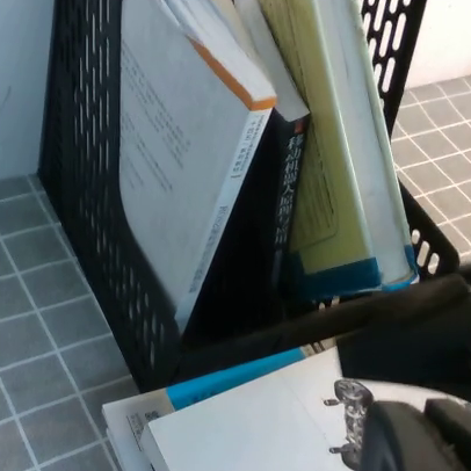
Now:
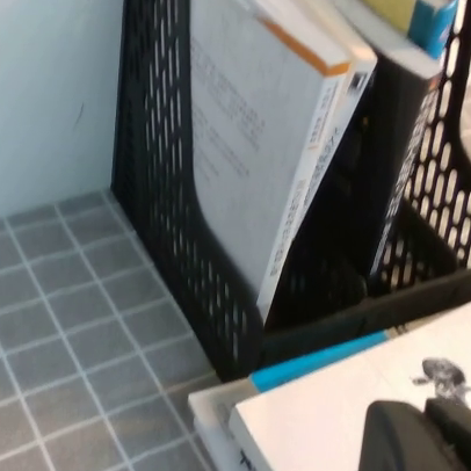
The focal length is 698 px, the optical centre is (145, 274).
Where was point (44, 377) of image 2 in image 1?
out of view
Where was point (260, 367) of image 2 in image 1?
[175, 380]
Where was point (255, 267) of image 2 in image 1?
[175, 282]
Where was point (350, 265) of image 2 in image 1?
[269, 279]
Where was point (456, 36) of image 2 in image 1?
[393, 55]
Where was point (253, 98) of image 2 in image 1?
[180, 115]
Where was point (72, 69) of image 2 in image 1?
[0, 51]
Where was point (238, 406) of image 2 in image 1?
[150, 424]
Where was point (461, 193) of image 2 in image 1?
hidden
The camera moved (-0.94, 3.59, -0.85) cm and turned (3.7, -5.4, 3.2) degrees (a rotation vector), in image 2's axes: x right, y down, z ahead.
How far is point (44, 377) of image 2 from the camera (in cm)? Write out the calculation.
Match in image 1: out of view, so can't triangulate
Depth ≈ 53.4 cm
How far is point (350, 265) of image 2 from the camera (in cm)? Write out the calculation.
Match in image 1: (269, 279)
Lens distortion: small
Without the rotation = (269, 279) rotated by (-3.7, 5.4, -3.2) degrees = (340, 316)
Shift in y = 316 − 265 = 51 px
Pixels from centre = 316 − 274 = 42 px
Depth = (focal length × move down − pixels from centre × move ahead) / shift = (698 × 3.59 − 42 × (-0.85)) / 51 = (2505.82 − (-35.7)) / 51 = 2541.52 / 51 = 49.8 cm
